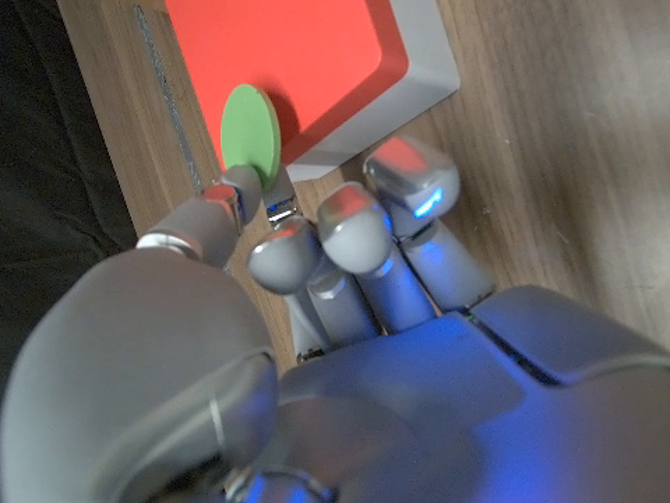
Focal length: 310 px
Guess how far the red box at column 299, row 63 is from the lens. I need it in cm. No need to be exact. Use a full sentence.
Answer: The distance between the lens and the red box at column 299, row 63 is 14 centimetres.
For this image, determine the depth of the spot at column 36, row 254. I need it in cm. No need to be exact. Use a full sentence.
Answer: The spot at column 36, row 254 appears at a camera distance of 46 centimetres.
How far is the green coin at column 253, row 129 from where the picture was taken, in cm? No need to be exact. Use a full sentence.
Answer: From where the picture was taken, the green coin at column 253, row 129 is about 14 centimetres away.
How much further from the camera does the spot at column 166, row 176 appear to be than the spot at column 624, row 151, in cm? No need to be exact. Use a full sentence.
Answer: The additional distance from the camera to the spot at column 166, row 176, beyond the spot at column 624, row 151, is 28 centimetres.
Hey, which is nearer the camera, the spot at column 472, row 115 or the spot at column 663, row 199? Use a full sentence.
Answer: Depth-wise, of the spot at column 472, row 115 and the spot at column 663, row 199, the nearer is the spot at column 663, row 199.
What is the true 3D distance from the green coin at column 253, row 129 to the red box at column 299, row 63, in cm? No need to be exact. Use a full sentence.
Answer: As the crow flies, the green coin at column 253, row 129 to the red box at column 299, row 63 is 3 centimetres.
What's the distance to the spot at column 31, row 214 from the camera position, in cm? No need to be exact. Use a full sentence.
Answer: The range from the camera to the spot at column 31, row 214 is 46 centimetres.
